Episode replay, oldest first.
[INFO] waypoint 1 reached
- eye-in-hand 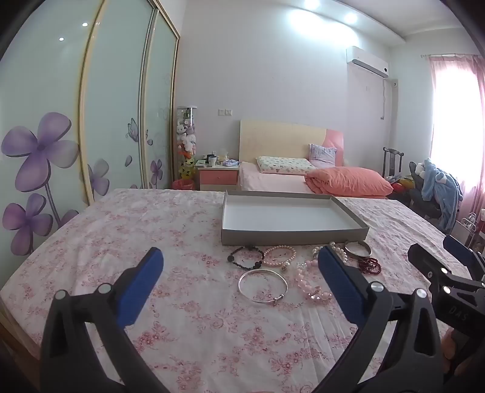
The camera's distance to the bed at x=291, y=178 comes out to 184.9 cm.
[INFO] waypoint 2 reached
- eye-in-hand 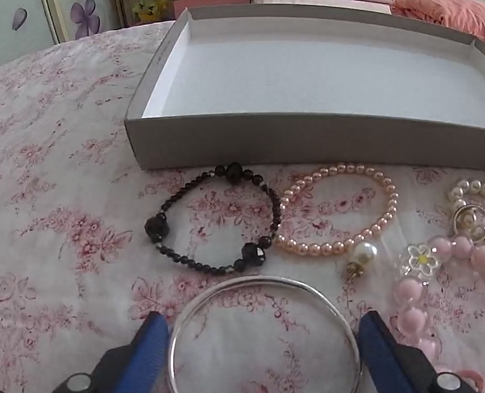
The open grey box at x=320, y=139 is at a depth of 15.9 cm.
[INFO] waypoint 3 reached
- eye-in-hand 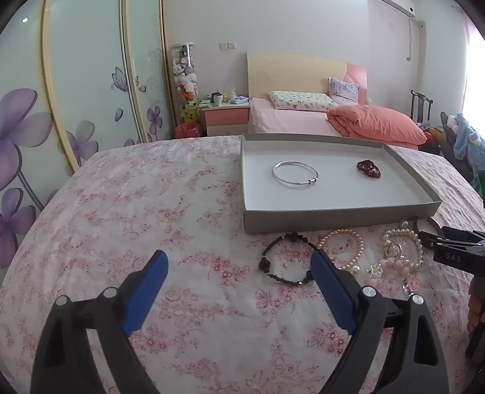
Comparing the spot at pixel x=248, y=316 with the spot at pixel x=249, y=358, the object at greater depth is the spot at pixel x=248, y=316.
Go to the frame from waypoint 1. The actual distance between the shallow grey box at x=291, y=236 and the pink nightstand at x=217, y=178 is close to 185.6 cm.
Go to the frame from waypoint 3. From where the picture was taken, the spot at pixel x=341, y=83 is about 171.8 cm away.
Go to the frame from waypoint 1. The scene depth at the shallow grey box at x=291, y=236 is 33.5 cm.
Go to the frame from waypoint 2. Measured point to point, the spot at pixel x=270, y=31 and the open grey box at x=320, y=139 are 19.6 cm apart.
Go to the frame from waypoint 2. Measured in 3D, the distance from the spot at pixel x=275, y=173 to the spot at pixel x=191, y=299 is 7.9 cm.
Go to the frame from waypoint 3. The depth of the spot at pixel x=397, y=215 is 19.7 cm.
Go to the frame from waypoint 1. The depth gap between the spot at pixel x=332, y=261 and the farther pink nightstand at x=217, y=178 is 203.9 cm.
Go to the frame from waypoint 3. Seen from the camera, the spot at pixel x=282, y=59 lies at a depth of 169.4 cm.
